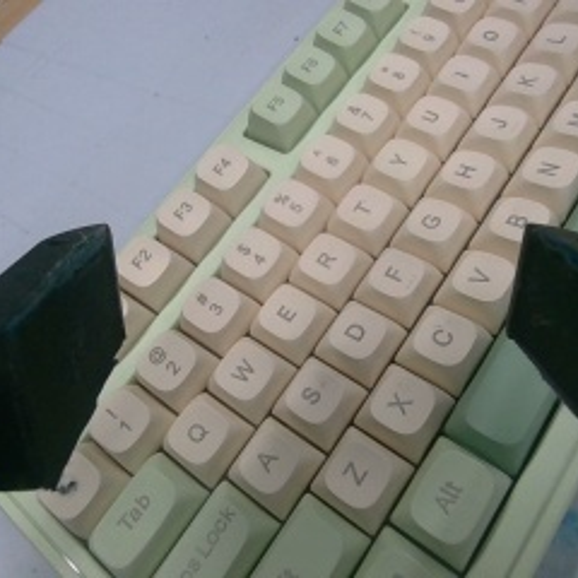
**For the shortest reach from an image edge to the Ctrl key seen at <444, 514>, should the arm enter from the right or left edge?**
Right

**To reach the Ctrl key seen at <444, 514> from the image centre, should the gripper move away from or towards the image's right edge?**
Towards

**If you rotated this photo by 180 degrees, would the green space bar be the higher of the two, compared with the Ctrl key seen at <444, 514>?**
No

